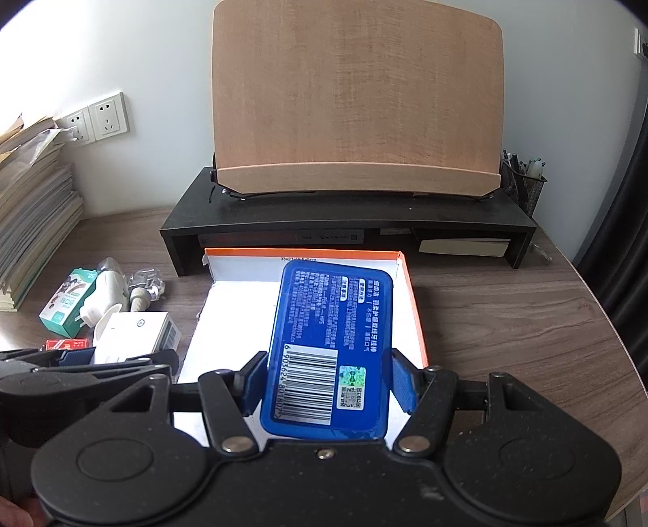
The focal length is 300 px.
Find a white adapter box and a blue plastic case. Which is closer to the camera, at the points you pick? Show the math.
White adapter box: at (129, 335), depth ≈ 17.9 cm
Blue plastic case: at (329, 367), depth ≈ 12.2 cm
Compare the depths: 12.2 < 17.9
Closer to the camera: blue plastic case
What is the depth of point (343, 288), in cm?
13.8
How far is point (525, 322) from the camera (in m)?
0.317
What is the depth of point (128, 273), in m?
0.384
